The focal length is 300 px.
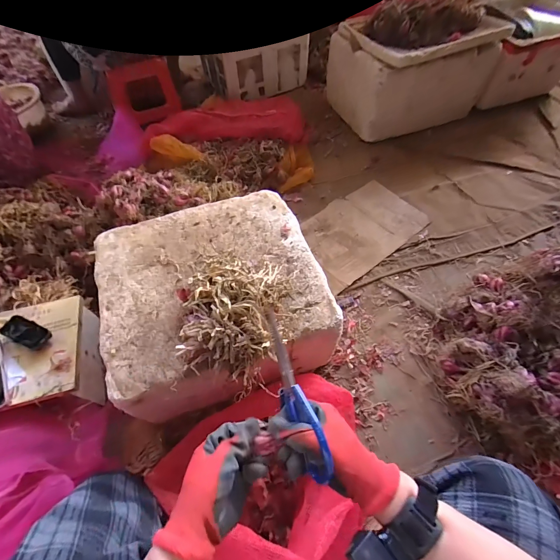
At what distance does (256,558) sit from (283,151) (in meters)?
1.201

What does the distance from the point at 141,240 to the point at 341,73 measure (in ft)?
4.112

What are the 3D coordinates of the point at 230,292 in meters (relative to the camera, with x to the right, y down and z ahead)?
(-0.080, 0.020, 0.489)

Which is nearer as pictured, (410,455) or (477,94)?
(410,455)

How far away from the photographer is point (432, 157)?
4.078 ft

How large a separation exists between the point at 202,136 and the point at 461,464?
1.298m

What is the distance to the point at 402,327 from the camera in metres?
0.870

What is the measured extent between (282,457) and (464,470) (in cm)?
21.3

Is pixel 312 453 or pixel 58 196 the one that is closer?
pixel 312 453

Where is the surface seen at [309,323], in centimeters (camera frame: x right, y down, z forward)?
(5.6, 8.1, 56.8)

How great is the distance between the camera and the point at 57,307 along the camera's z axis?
0.725 metres

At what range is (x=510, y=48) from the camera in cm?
126.1

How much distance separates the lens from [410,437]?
0.737 m

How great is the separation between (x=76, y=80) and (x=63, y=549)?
6.520 ft

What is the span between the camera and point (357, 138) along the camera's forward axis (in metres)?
1.403

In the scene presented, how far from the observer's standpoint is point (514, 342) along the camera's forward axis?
73.5cm

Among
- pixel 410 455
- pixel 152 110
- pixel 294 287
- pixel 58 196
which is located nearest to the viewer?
pixel 294 287

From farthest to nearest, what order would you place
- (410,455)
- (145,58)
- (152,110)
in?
(152,110), (145,58), (410,455)

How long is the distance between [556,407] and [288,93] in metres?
1.732

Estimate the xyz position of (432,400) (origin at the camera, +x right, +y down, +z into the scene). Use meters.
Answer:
(0.393, 0.310, 0.782)

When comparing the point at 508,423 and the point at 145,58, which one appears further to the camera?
the point at 145,58

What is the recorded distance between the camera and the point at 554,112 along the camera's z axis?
61.29 inches

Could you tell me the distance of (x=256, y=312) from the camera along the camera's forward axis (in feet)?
1.545
